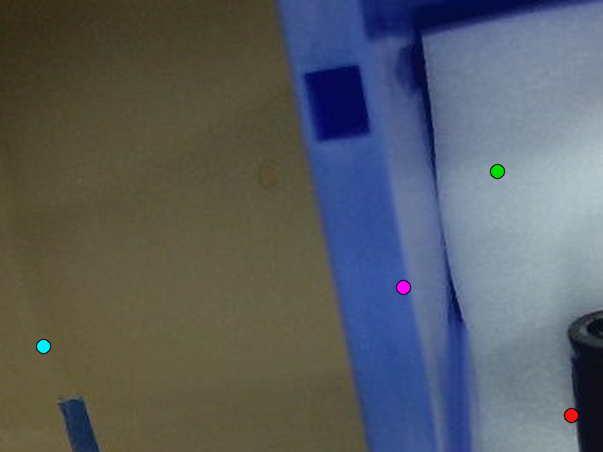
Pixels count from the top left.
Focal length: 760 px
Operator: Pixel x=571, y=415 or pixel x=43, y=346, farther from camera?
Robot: The farther one is pixel x=43, y=346.
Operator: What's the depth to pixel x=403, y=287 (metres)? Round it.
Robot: About 0.11 m.
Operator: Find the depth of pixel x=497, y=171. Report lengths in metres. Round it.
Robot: 0.21 m or so.
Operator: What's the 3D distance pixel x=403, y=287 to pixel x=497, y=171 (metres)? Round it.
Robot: ~0.11 m
